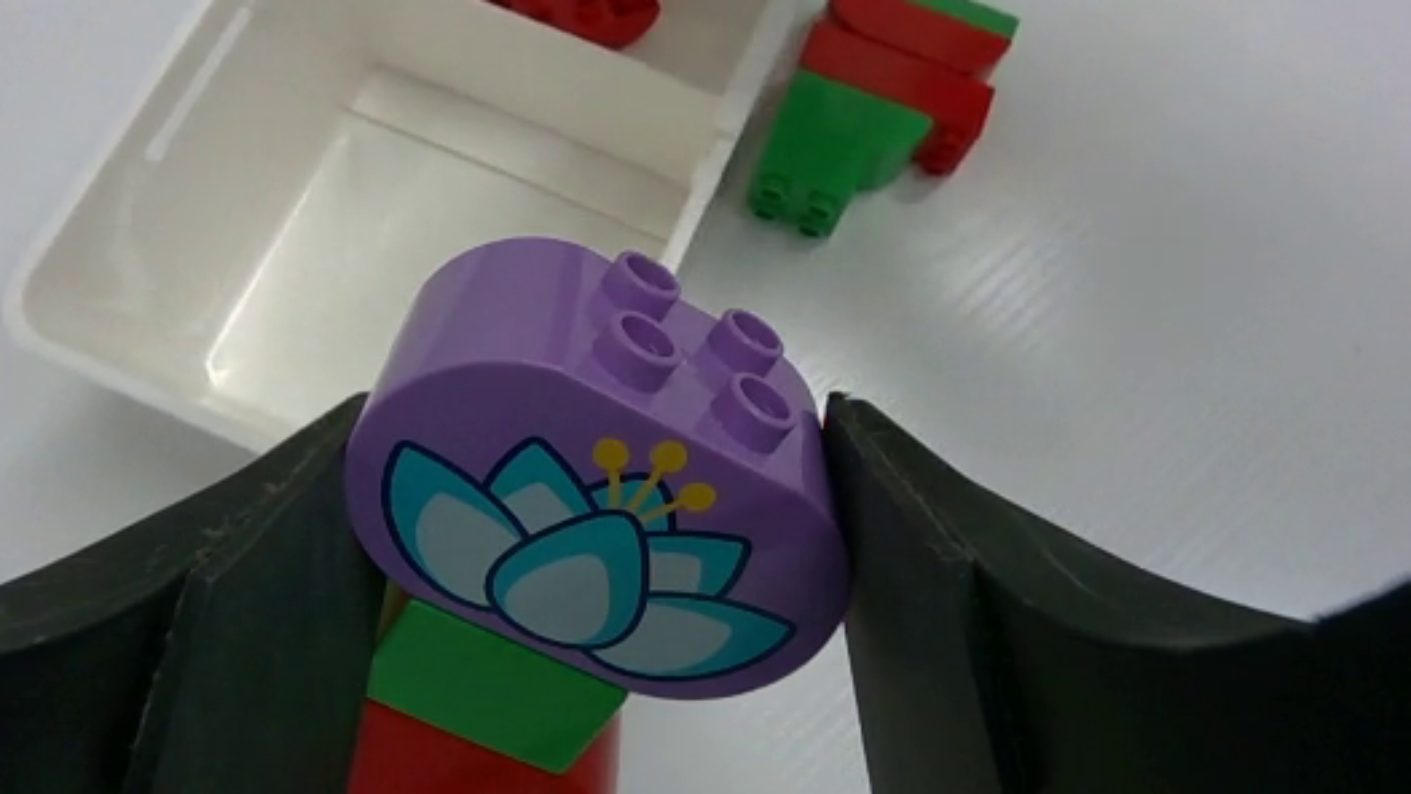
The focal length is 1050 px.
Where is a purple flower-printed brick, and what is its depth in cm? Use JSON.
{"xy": [588, 465], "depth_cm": 11.7}
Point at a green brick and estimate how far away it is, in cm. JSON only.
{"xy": [446, 671], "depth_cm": 13.3}
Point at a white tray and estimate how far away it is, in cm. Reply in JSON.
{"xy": [352, 122], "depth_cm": 35.9}
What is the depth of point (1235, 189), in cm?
36.8
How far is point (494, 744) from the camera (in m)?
0.14
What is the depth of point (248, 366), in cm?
33.0
